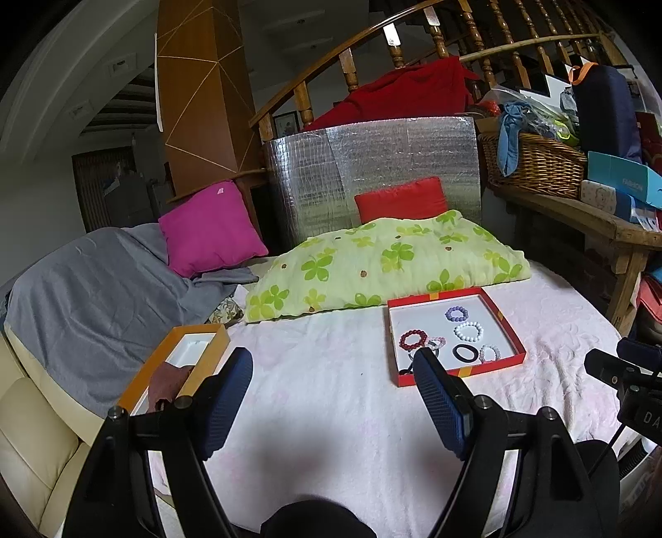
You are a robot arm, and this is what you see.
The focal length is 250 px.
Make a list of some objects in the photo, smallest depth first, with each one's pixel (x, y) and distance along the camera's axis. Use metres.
1. brown cloth pouch: [167, 380]; 0.457 m
2. red shallow box: [425, 314]; 0.592 m
3. green floral quilt: [379, 261]; 0.694 m
4. magenta pillow: [213, 230]; 0.872 m
5. red pillow: [423, 198]; 1.056 m

